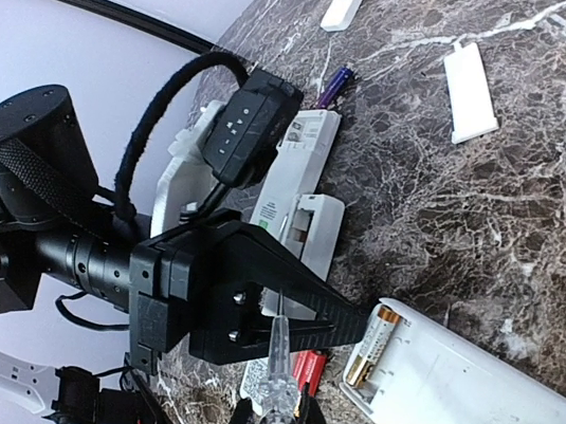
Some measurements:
I'm trying to figure out if the point at (5,151) or the point at (48,93) is closer to the camera. Which?
=> The point at (5,151)
In terms of distance from the camera, does the point at (308,348) exceed the point at (241,196)? Answer yes or no.
=> No
I'd like the distance from the camera to the point at (271,121).
=> About 15.0 cm
Which is nearer to us in this shot, the point at (409,172) or the point at (346,332)?
=> The point at (346,332)
What's the distance between the point at (409,172) and the point at (241,196)?
=> About 21.5 cm
